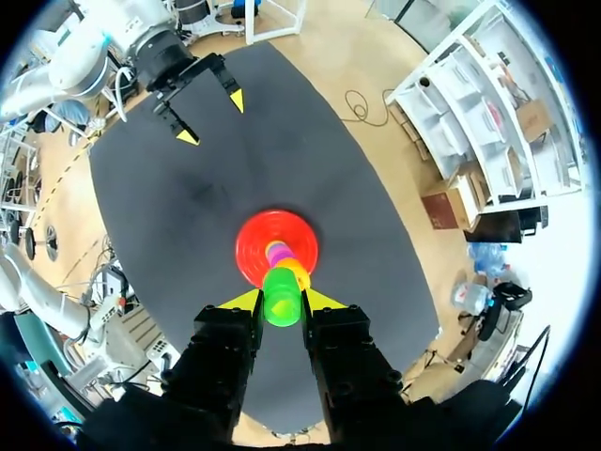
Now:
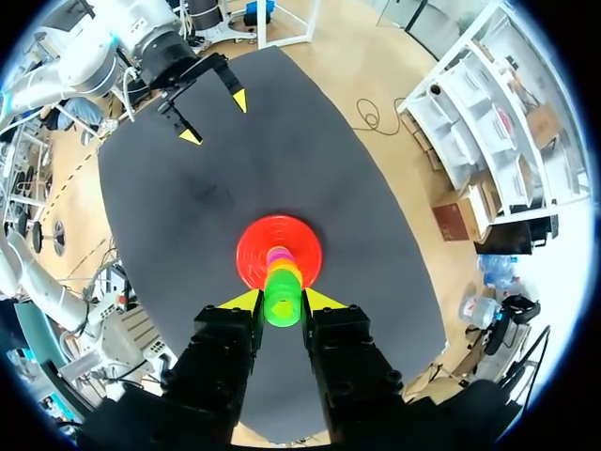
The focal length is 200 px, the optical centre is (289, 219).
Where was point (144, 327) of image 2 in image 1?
[145, 327]
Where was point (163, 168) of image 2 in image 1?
[158, 168]
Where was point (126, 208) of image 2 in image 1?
[121, 209]
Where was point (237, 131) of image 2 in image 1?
[230, 128]
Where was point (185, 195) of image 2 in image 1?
[181, 195]
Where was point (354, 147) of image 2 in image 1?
[346, 142]
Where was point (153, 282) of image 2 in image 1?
[153, 282]
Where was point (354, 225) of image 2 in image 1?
[347, 218]
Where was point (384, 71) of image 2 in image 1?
[373, 63]
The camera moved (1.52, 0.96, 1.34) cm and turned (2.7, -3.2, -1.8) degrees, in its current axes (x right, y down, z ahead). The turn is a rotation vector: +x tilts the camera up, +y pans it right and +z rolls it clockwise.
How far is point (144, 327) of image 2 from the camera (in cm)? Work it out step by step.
In image 1: (145, 327)
Lens distortion: too large to triangulate
Depth ≈ 50.0 cm
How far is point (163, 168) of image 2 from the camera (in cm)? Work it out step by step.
In image 1: (158, 168)
Lens distortion: too large to triangulate
Depth ≈ 39.8 cm
